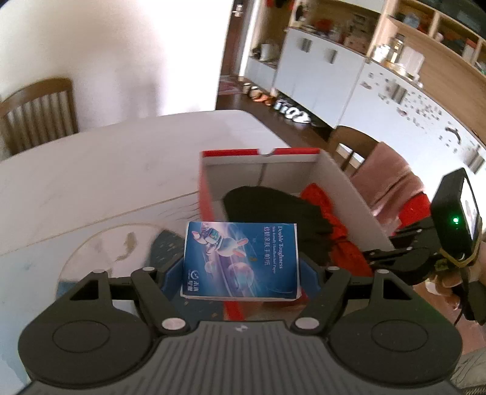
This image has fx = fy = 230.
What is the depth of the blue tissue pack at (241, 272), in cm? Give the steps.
Real size ≈ 4.8 cm
Edge pixels: (241, 300), (242, 222)
Size in the image = √((242 − 241)² + (300 − 222)²) = 78 px
Distance from the camera = focal length × real size ÷ size in the image = 230 × 4.8 ÷ 78 = 14.2 cm
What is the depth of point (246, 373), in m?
0.041
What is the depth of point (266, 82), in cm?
257.2
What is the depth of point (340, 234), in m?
0.295
